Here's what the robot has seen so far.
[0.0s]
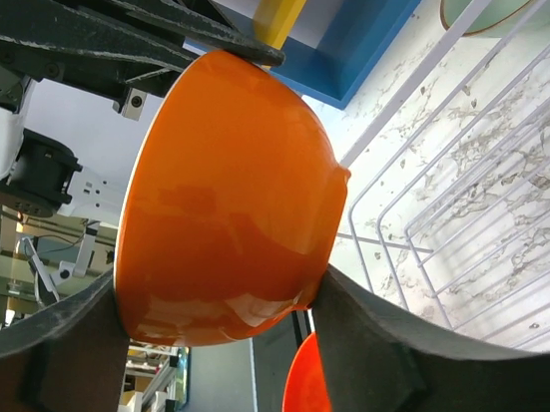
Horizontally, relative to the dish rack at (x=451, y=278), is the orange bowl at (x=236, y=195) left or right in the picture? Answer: Left.
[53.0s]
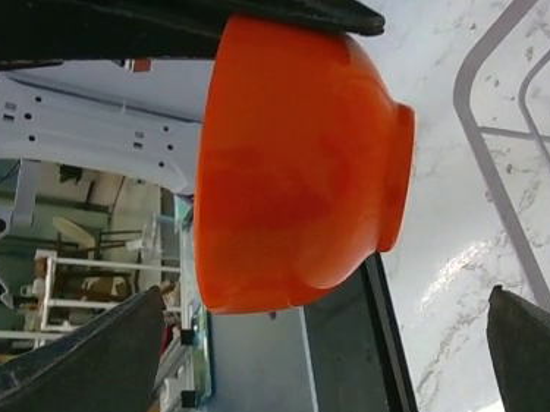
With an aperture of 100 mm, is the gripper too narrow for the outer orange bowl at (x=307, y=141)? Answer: No.
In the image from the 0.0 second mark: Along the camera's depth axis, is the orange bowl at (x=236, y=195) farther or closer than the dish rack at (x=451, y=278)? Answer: Closer.
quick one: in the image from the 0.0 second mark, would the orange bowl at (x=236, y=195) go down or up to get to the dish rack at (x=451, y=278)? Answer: Down.
